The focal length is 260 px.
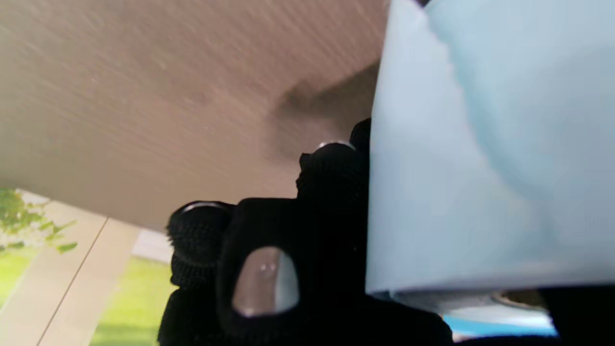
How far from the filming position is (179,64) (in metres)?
0.10

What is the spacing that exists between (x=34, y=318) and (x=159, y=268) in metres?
0.12

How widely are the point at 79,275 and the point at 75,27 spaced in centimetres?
33.2

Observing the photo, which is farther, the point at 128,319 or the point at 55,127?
the point at 128,319

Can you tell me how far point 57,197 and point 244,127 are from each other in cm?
30.1

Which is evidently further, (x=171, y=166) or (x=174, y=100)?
(x=171, y=166)

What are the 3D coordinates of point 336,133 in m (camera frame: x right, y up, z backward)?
(0.010, 0.017, -0.119)

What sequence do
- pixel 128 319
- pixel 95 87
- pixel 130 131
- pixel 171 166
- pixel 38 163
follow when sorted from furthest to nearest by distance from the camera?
1. pixel 128 319
2. pixel 38 163
3. pixel 171 166
4. pixel 130 131
5. pixel 95 87

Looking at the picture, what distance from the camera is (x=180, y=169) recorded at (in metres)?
0.17

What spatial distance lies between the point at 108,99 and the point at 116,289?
0.995 feet

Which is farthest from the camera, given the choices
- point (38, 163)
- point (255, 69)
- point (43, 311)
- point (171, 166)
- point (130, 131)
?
point (43, 311)

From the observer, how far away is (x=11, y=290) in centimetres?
26.1

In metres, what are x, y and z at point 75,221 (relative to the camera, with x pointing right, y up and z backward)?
(-0.288, -0.062, -0.314)

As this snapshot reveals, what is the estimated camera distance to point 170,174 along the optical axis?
184mm

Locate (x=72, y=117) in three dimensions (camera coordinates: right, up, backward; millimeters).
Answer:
(-127, 28, -137)

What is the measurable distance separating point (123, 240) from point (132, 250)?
17 mm

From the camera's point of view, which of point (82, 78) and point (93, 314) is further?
point (93, 314)

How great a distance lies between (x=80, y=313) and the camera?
0.947 ft

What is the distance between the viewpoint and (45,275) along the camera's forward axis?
282mm

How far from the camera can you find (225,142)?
0.14 metres

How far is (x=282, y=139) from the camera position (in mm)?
128

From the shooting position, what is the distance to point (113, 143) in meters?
0.16

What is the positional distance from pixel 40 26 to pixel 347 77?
10.9cm
